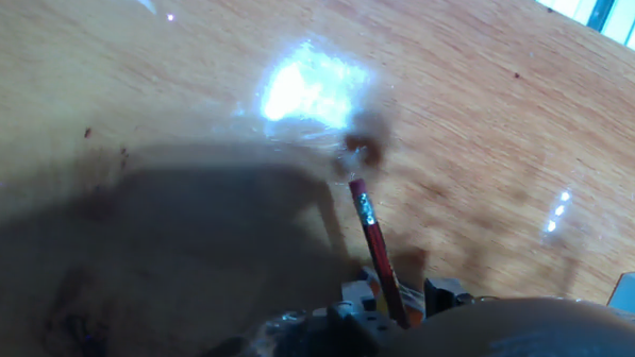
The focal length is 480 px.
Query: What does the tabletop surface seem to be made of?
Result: Wood or wood-look laminate
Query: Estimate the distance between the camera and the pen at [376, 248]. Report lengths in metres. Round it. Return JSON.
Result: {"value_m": 0.21}
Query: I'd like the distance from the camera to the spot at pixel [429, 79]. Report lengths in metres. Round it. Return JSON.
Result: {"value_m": 0.27}
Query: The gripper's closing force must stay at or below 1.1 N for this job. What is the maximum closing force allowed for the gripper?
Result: The maximum closing force allowed is 1.1 N.
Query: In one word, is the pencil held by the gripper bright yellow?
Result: No
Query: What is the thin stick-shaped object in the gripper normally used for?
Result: Writing or drawing
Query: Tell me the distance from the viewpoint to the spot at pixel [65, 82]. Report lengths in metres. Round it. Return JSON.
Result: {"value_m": 0.24}
